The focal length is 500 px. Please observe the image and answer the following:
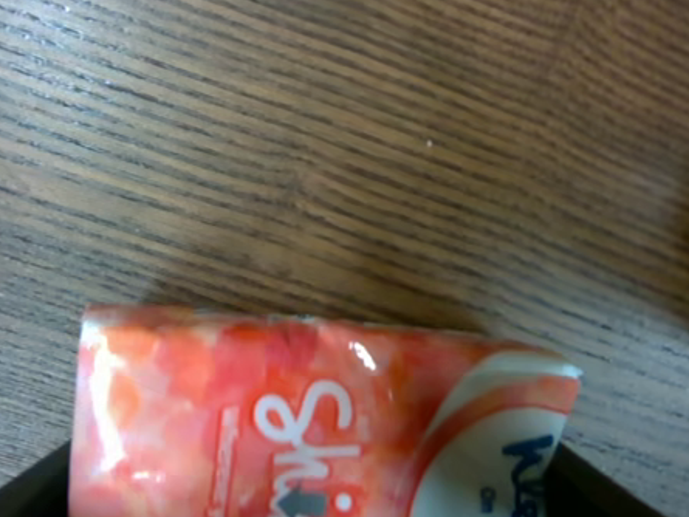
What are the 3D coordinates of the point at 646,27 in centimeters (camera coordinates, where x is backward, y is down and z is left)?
(-9.4, -4.2, -5.5)

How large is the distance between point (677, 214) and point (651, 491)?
6.0 centimetres

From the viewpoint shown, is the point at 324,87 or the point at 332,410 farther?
the point at 324,87

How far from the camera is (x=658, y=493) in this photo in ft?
0.36

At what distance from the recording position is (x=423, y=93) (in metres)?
0.09

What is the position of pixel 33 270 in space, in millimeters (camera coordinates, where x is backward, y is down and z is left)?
(-91, 2, 59)

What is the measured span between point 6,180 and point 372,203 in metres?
0.07

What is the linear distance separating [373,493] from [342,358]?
0.02 meters

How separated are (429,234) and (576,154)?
31mm

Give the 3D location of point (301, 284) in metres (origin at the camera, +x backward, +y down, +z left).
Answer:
(-0.096, 0.005, 0.008)

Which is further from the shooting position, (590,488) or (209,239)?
(209,239)

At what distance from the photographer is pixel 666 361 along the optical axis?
0.11 m

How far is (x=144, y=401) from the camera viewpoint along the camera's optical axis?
2.58 inches

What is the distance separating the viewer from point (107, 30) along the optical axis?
0.09 m

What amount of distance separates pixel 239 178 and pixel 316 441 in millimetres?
49

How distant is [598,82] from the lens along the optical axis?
0.312 ft

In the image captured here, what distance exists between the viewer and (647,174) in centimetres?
9.9

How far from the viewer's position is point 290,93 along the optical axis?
90 mm

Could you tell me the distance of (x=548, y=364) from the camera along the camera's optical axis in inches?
2.85

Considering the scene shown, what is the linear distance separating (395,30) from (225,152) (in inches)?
1.48
